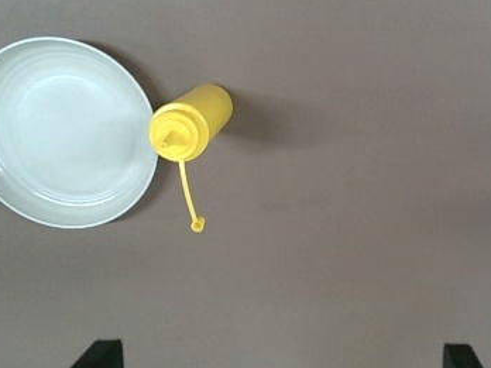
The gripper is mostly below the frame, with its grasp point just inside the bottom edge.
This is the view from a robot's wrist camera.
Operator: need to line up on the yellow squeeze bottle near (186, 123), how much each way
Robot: 91 millimetres left; 56 millimetres up
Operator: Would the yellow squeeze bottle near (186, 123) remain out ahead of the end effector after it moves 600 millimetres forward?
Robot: no
